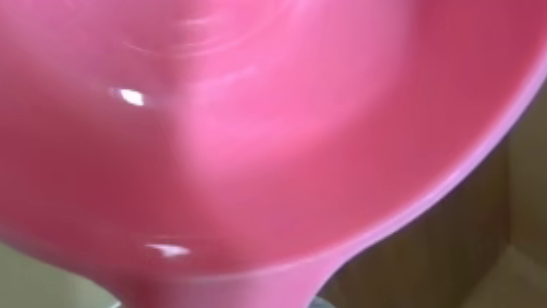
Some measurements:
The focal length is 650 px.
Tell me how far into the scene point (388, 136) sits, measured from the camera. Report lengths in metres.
0.088 m.

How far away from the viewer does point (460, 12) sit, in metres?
0.086 m.

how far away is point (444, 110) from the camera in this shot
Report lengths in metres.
0.086 m.

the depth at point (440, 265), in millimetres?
770 mm.

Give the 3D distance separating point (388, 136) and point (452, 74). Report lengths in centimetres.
1.1 cm.

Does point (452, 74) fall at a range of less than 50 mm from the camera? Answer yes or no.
No.

